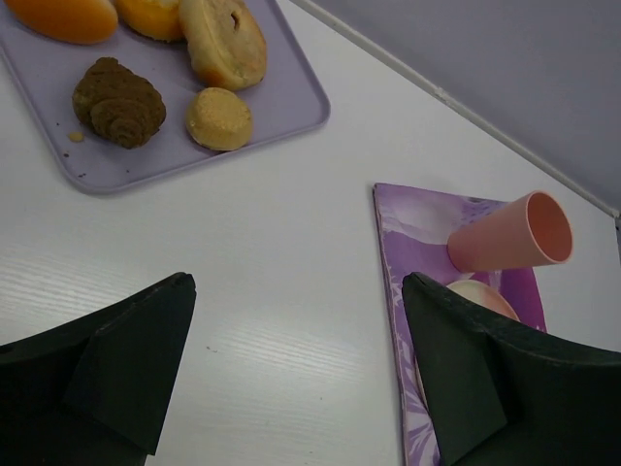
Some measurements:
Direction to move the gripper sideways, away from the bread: right.
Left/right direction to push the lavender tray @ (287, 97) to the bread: left.
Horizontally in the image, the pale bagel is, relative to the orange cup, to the left.
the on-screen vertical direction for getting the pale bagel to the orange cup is down
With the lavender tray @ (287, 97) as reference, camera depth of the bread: closer.
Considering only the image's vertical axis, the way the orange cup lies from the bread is down.
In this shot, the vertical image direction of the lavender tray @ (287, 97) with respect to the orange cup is up.
